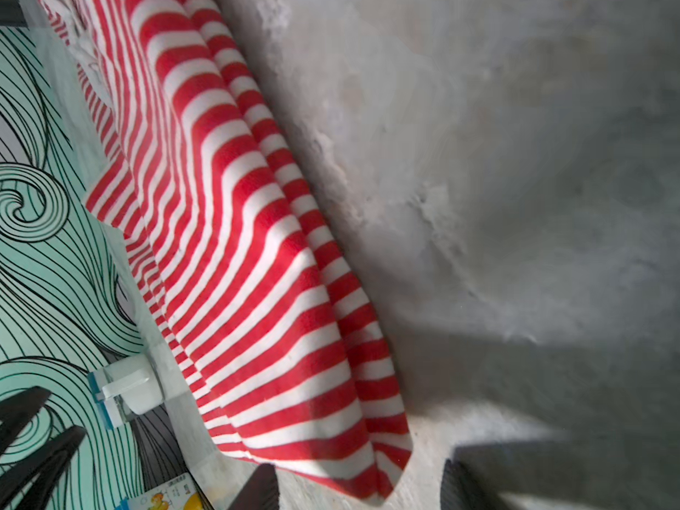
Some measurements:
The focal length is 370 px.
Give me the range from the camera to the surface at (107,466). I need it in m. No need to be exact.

0.62 meters.

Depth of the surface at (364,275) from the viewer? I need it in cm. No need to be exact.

10 centimeters.

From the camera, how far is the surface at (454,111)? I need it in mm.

66 millimeters.

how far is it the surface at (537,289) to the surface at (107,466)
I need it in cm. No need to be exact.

77 centimeters.

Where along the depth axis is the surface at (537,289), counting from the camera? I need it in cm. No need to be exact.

6 centimeters.

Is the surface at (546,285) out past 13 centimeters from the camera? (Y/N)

N.

